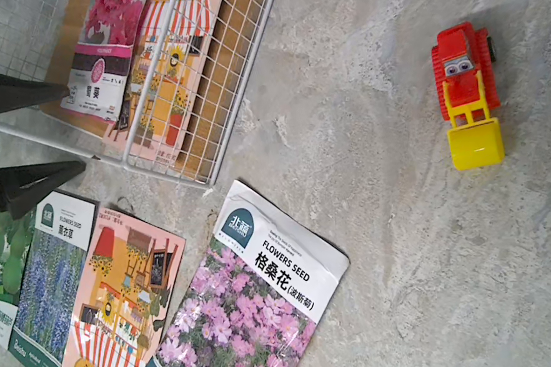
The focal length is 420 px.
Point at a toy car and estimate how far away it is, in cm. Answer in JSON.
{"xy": [465, 80], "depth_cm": 21.8}
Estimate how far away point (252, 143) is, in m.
0.318
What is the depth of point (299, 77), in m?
0.304
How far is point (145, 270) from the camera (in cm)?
36.0
